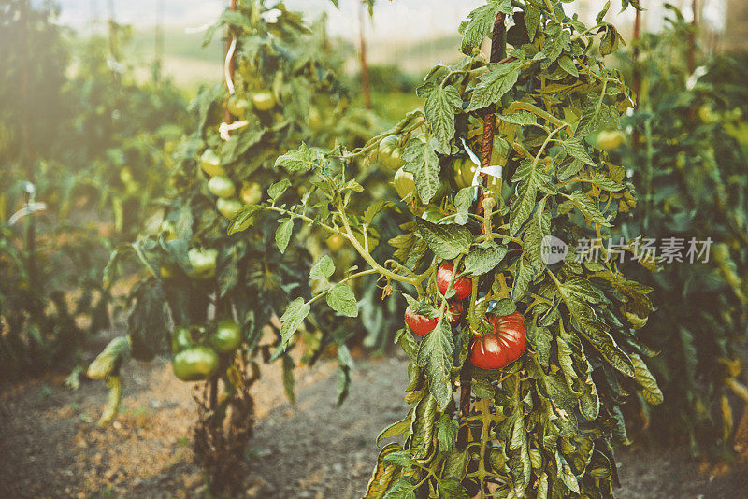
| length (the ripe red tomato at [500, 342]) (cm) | 9.5 |
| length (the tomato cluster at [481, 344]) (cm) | 17.0 |
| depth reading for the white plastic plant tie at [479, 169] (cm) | 106.9 |
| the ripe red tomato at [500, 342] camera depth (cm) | 105.6 |
